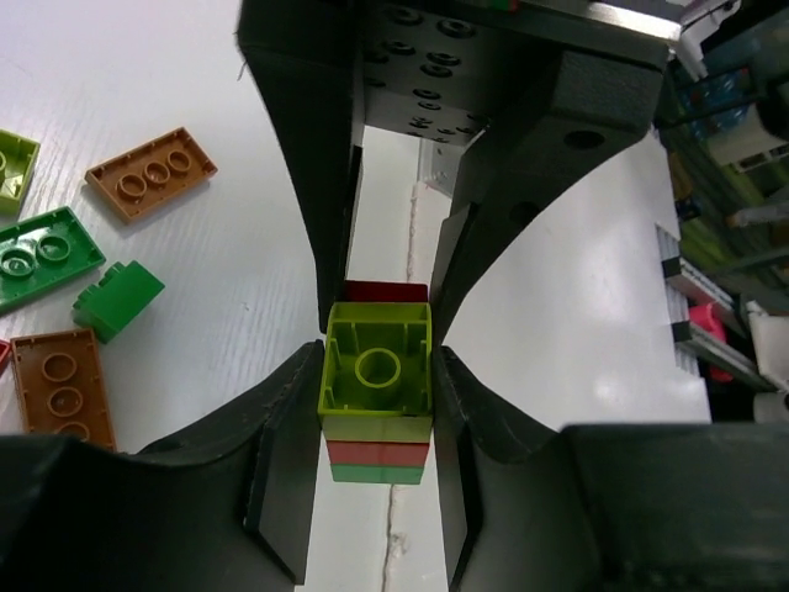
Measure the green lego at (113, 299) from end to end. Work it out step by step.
Physical span: about 3.9 cm
Edge pixels: (86, 327), (145, 268)
Span in pixels = sqrt((145 - 86)^2 + (327 - 268)^2) = 83 px
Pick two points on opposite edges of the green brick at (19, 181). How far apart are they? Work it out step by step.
Physical span: about 3.4 cm
Edge pixels: (19, 137), (19, 210)
Span in pixels = 210 - 137 = 73 px
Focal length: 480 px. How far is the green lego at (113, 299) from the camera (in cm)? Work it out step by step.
Distance = focal length * physical span / span in pixels = 480 * 3.9 / 83 = 22.6 cm
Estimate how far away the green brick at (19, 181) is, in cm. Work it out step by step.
Distance = focal length * physical span / span in pixels = 480 * 3.4 / 73 = 22.4 cm
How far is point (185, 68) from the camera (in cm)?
31.0
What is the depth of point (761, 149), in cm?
397.0
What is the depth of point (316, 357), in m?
0.136
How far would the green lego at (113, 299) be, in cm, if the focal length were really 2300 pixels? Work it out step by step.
Distance = focal length * physical span / span in pixels = 2300 * 3.9 / 83 = 108.1 cm
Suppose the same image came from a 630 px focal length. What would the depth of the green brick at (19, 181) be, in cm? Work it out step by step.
Distance = focal length * physical span / span in pixels = 630 * 3.4 / 73 = 29.3 cm
